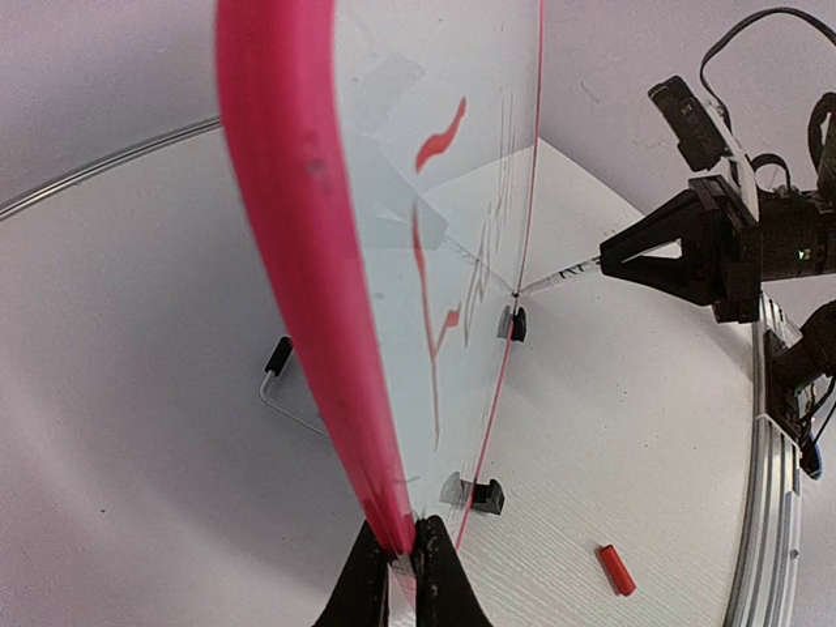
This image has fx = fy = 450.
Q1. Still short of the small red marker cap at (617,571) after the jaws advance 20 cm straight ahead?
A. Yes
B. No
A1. B

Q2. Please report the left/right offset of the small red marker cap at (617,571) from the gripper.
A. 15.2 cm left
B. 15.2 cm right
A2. B

